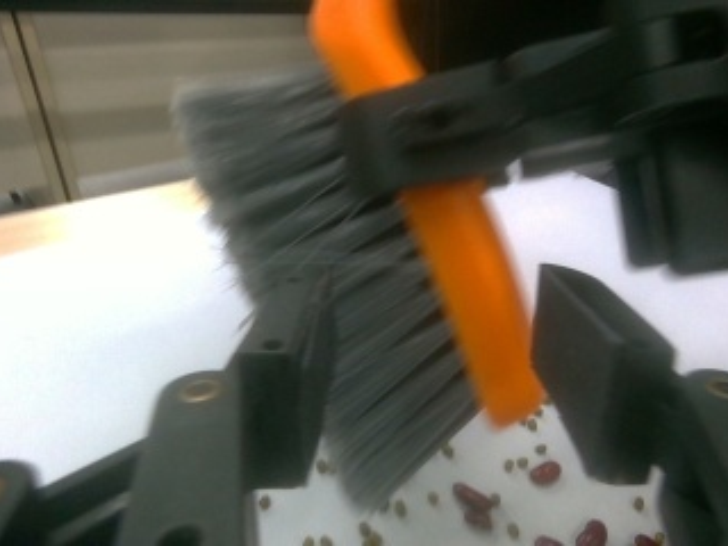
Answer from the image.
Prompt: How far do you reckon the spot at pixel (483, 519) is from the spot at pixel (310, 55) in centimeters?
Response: approximately 156cm

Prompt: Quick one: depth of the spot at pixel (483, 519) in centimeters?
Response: approximately 19cm

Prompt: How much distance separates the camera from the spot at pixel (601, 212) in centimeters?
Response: approximately 44cm

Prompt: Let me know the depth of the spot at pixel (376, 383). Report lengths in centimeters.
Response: approximately 14cm

